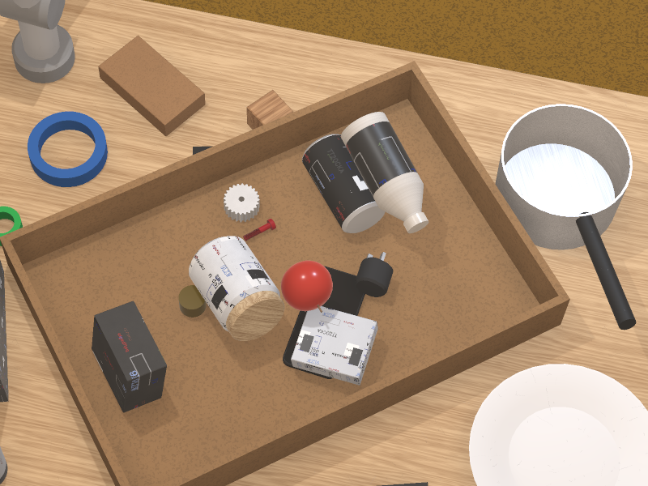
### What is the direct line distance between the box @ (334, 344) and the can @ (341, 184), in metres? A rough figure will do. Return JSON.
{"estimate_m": 0.2}

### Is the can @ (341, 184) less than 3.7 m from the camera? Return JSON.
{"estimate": true}

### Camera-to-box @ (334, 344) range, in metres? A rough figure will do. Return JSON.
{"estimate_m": 2.0}

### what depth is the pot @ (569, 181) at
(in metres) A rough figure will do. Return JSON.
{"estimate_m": 2.2}

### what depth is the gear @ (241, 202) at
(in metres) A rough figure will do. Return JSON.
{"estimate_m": 2.2}

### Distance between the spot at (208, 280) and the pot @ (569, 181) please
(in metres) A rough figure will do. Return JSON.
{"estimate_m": 0.5}

